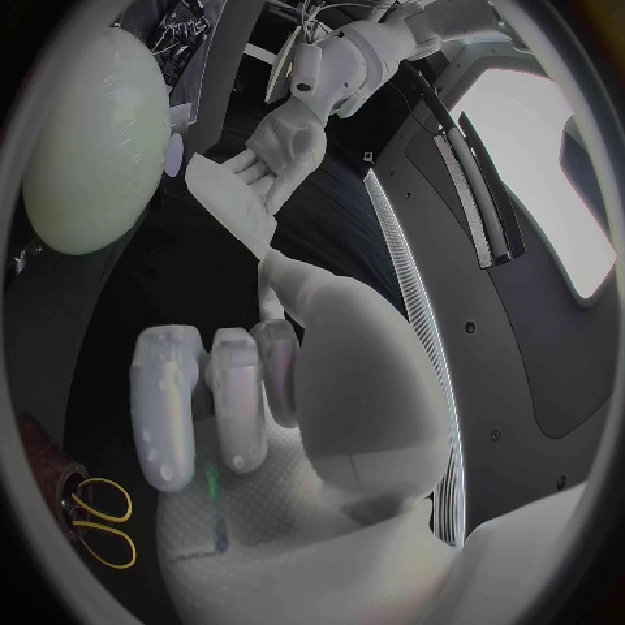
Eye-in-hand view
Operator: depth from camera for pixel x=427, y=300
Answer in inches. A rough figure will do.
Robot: 61
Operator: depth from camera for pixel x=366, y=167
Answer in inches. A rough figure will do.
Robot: 116
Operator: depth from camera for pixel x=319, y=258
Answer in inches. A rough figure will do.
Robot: 46
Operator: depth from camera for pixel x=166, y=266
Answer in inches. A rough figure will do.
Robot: 22
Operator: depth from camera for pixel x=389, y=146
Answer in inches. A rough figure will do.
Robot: 97
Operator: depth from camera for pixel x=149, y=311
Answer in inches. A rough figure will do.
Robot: 19
